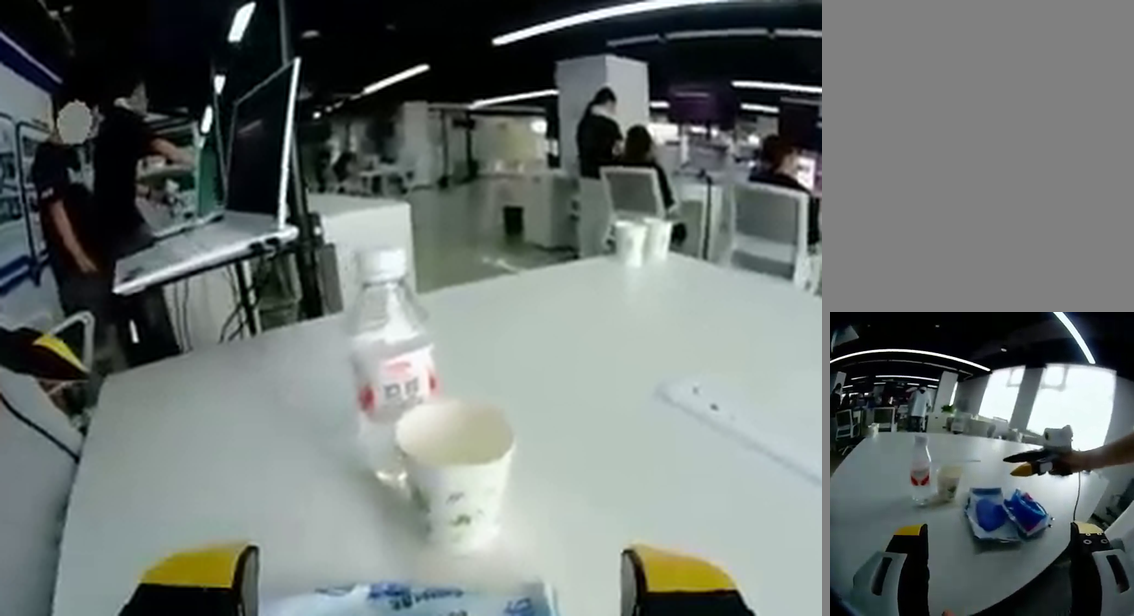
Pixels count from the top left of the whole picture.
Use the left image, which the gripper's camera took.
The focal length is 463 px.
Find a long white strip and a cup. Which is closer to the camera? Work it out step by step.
Long white strip: pixel (787, 453), depth ≈ 32.0 cm
Cup: pixel (459, 473), depth ≈ 23.9 cm
Compare the depths: 23.9 < 32.0
Closer: cup
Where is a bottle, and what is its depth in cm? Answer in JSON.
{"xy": [394, 374], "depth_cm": 30.1}
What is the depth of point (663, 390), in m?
0.443
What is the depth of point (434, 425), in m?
0.290
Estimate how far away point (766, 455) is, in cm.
32.4
